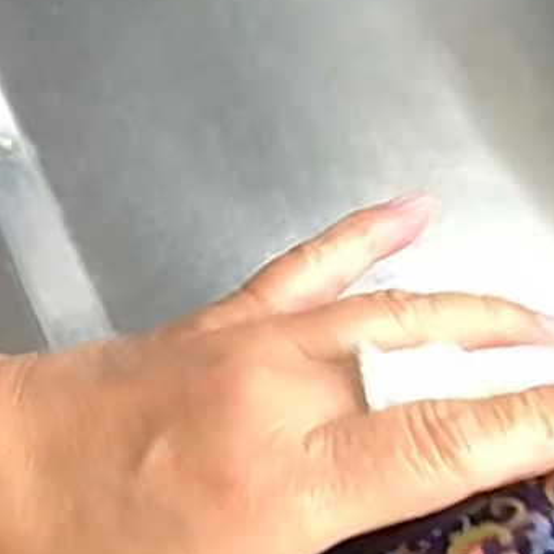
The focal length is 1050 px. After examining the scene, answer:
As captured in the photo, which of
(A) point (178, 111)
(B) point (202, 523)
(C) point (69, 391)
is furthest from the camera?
(A) point (178, 111)

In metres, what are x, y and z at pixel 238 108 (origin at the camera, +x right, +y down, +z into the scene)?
(-0.014, -0.060, 0.375)

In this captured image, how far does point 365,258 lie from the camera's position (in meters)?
0.275

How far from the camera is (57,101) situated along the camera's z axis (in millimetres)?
359

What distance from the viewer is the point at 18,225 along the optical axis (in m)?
0.334

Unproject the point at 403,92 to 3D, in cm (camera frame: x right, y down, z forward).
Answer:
(4.4, -6.6, 38.8)

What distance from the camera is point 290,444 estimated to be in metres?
0.212

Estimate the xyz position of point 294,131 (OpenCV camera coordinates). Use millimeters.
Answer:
(5, -51, 376)

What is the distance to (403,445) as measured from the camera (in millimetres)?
211

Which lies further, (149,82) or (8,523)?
(149,82)

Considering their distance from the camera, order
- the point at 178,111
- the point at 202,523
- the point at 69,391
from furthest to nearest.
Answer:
the point at 178,111
the point at 69,391
the point at 202,523

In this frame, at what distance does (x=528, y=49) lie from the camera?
15.94 inches

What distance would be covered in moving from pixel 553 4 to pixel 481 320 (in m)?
0.197

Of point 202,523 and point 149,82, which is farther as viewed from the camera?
point 149,82

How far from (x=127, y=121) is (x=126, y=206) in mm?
33

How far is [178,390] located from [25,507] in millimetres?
41

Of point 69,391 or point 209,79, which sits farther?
point 209,79

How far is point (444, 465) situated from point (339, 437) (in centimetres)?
2.1

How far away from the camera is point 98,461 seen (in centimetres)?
21.7

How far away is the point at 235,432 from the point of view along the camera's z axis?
21.1cm

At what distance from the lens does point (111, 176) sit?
13.91 inches
